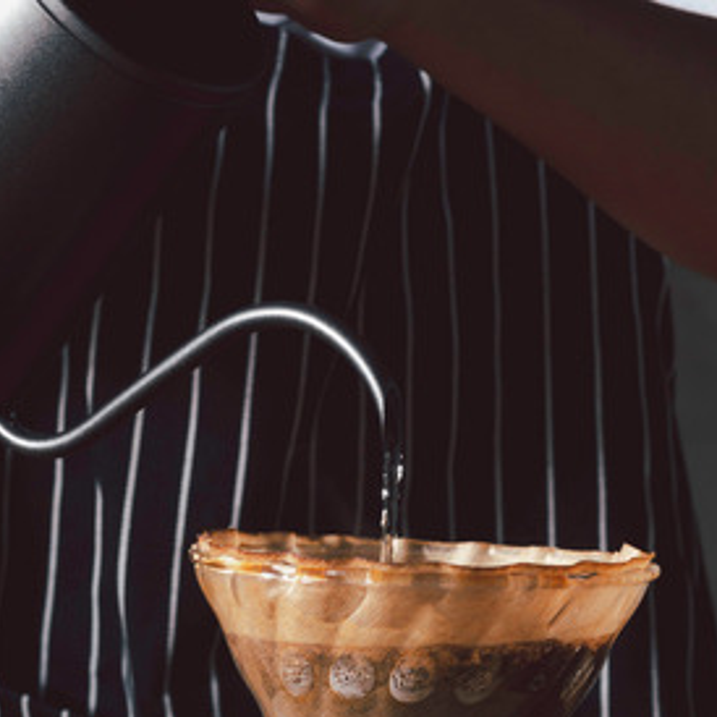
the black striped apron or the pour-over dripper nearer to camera The pour-over dripper
